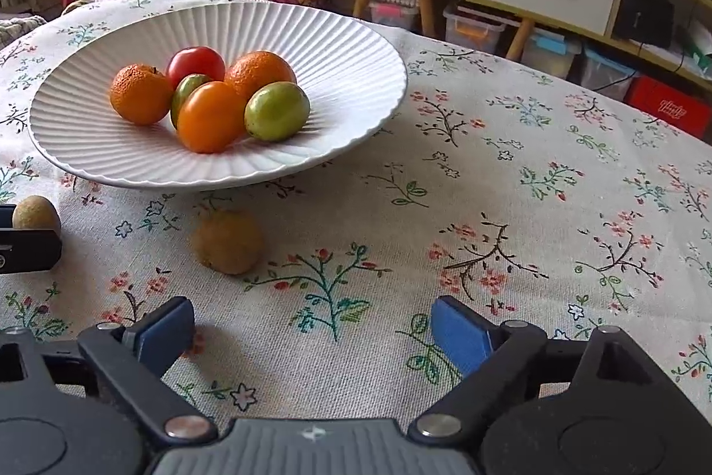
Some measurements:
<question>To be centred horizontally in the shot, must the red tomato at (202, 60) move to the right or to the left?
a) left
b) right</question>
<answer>b) right</answer>
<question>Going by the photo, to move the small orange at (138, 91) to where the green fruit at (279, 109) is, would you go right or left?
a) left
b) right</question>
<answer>b) right</answer>
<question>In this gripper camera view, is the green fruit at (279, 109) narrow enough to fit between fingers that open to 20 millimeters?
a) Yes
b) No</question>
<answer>b) No</answer>
